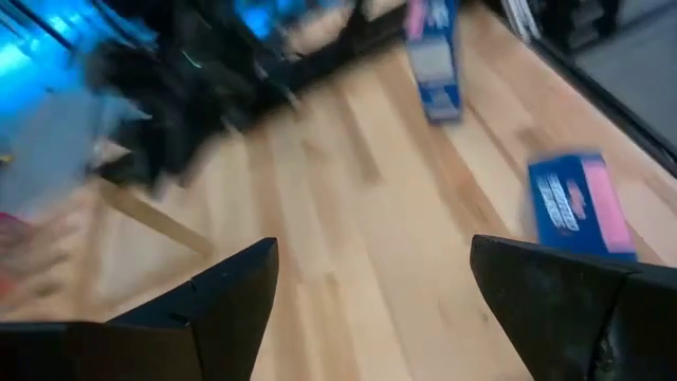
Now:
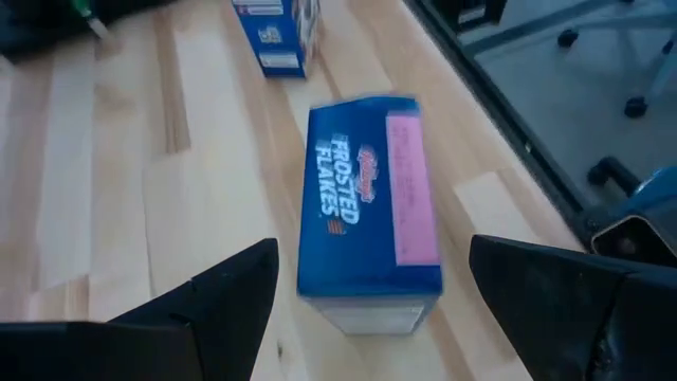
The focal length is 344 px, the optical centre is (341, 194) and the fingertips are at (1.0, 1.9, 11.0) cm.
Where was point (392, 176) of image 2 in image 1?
[595, 203]
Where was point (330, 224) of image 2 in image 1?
[561, 232]
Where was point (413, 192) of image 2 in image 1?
[609, 211]
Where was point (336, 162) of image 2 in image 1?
[557, 196]
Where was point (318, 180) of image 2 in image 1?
[546, 207]
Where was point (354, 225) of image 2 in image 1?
[577, 232]
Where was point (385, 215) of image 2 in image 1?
[595, 225]
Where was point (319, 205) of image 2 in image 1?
[551, 222]
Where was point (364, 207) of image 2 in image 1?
[581, 222]
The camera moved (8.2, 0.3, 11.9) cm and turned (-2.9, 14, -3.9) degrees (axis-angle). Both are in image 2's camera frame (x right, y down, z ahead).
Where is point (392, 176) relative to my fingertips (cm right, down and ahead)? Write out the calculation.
In image 1: (595, 203)
Lens distortion: small
Corrected for the turn = (595, 203) rotated by (2.9, -14, 3.9) degrees = (482, 198)
Shift in x = 482 − 392 = 90 px
Pixels from centre = 482 − 341 = 141 px
Depth = (focal length × move right − pixels from centre × move ahead) ÷ shift = (344 × 8.2 − 141 × 11.9) ÷ 90 = (2820.8 − 1677.9) ÷ 90 = 1142.9 ÷ 90 = 12.7 cm
Right of the camera = (x − centre x) × depth ÷ focal length = (392 − 341) × 12.7 ÷ 344 = 1.9 cm
Down from the camera = (y − centre y) × depth ÷ focal length = (176 − 194) × 12.7 ÷ 344 = -0.7 cm
Offset = (right, down, depth) − fingertips = (1.9, -0.7, 12.7) − (1.0, 1.9, 11.0) = (0.9, -2.6, 1.7) cm
Between the fingers? no
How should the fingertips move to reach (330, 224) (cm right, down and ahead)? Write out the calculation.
In image 1: (561, 232)
Lens distortion: small
Corrected for the turn = (561, 232) rotated by (2.9, -14, 3.9) degrees = (454, 222)
Shift in x = 454 − 330 = 124 px
Pixels from centre = 454 − 341 = 113 px
Depth = (focal length × move right − pixels from centre × move ahead) ÷ shift = (344 × 8.2 − 113 × 11.9) ÷ 124 = (2820.8 − 1344.7) ÷ 124 = 1476.1 ÷ 124 = 11.9 cm
Right of the camera = (x − centre x) × depth ÷ focal length = (330 − 341) × 11.9 ÷ 344 = -0.4 cm
Down from the camera = (y − centre y) × depth ÷ focal length = (224 − 194) × 11.9 ÷ 344 = 1.0 cm
Offset = (right, down, depth) − fingertips = (-0.4, 1.0, 11.9) − (1.0, 1.9, 11.0) = (-1.4, -0.9, 0.9) cm
Between the fingers? maybe
